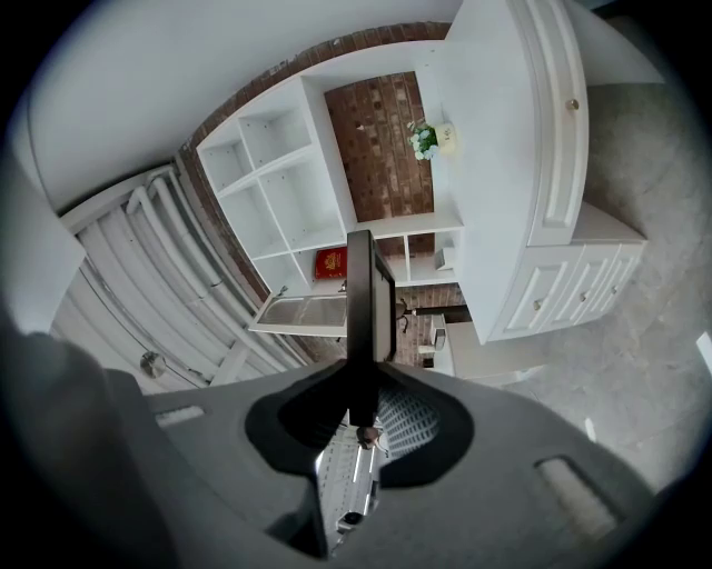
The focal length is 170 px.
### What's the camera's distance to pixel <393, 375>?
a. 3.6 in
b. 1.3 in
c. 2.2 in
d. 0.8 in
a

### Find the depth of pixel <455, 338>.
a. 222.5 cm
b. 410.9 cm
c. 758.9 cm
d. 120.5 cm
d

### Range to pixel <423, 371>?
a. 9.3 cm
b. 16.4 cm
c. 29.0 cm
a

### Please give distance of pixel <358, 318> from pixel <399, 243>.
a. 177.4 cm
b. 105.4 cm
b

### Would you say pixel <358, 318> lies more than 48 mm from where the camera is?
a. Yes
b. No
a

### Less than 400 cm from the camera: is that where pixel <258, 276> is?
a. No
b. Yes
b

